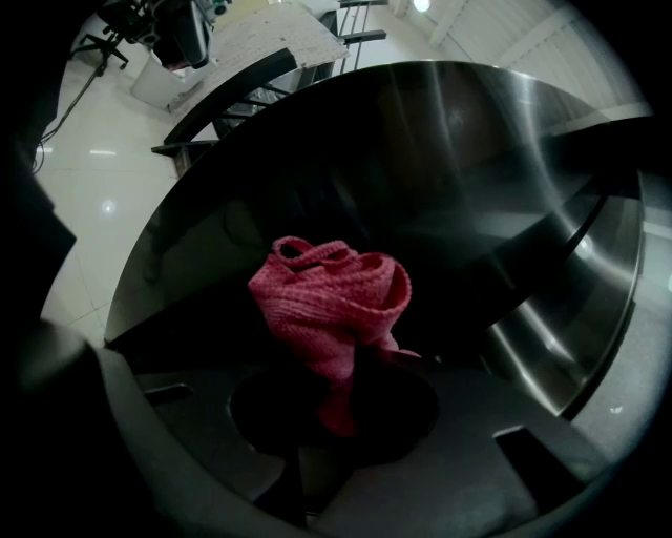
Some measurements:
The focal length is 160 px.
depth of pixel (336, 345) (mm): 78
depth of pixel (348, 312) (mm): 74
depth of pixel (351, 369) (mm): 81
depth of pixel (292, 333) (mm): 74
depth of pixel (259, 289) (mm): 78
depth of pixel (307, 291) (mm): 75
